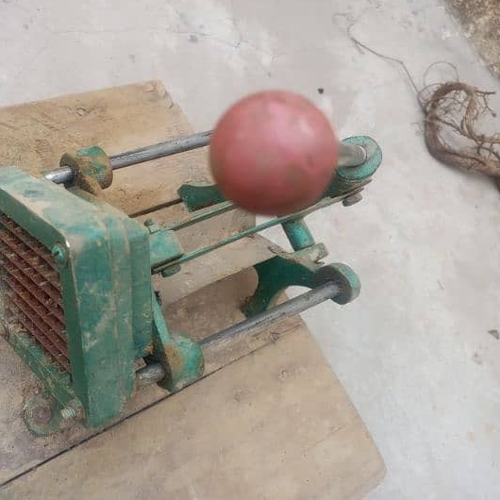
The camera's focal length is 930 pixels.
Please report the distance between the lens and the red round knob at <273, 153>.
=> Roughly 36.1 centimeters.
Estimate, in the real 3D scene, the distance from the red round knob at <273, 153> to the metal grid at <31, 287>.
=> Straight line: 22.8 centimeters.
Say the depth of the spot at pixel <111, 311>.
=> Looks like 50.3 centimeters.
